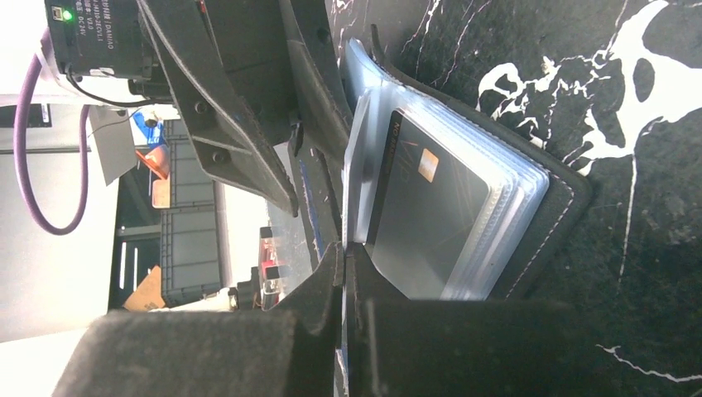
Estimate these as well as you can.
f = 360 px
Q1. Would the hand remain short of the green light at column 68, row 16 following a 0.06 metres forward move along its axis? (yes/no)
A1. yes

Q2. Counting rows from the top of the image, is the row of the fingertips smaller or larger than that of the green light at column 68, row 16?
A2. larger

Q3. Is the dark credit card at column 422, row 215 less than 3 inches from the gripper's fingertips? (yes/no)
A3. yes

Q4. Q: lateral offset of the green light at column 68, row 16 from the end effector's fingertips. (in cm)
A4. 15.5 centimetres to the left

